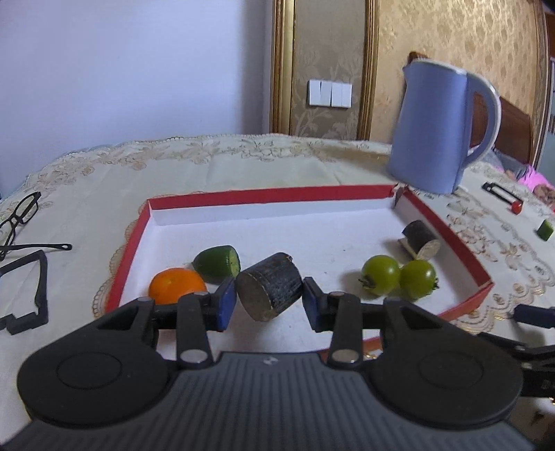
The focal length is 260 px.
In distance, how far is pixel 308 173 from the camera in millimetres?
416

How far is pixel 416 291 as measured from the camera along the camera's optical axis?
0.611ft

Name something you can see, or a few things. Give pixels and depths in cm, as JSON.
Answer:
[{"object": "red tray", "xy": [457, 246], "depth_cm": 22.0}, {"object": "dark cane chunk", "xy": [269, 289], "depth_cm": 12.9}]

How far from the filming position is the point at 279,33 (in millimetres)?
655

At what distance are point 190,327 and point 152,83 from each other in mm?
880

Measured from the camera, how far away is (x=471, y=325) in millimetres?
166

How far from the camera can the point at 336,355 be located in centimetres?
6.1

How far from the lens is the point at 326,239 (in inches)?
10.40

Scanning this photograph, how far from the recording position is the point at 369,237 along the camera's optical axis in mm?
271

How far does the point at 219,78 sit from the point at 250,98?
13.0cm

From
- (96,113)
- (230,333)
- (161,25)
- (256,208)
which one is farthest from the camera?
(96,113)

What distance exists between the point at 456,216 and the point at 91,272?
1.582 ft

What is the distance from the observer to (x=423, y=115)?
351 millimetres

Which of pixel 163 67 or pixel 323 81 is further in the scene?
pixel 323 81

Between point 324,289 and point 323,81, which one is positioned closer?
point 324,289

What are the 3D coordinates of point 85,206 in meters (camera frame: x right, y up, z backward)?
(-0.277, 0.020, -0.313)

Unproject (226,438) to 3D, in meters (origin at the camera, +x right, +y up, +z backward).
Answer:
(-0.008, -0.041, -0.035)

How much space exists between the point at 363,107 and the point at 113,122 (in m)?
0.907
